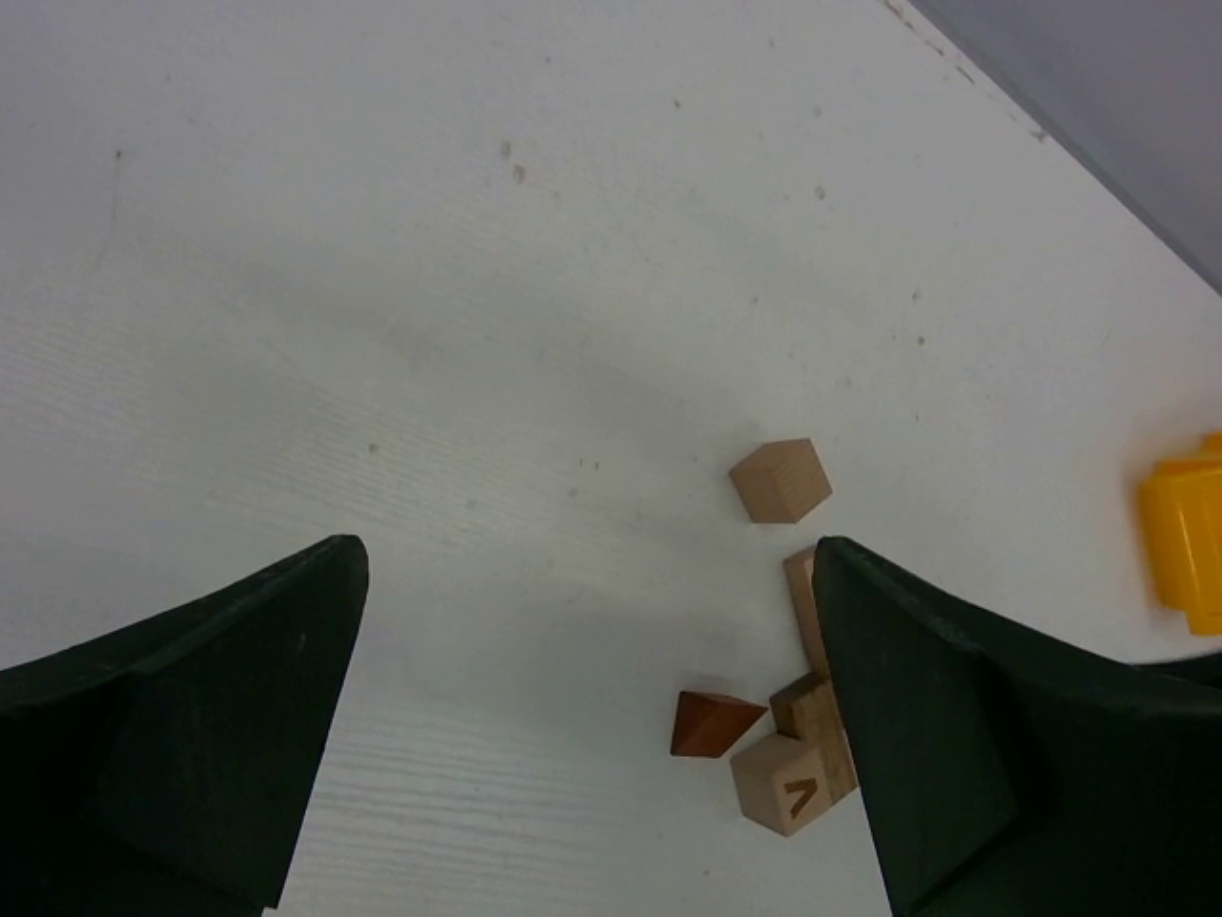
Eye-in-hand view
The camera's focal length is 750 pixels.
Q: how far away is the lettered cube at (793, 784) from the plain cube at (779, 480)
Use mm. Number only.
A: 135
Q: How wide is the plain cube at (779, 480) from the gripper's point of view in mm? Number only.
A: 41
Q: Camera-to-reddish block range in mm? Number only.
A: 326
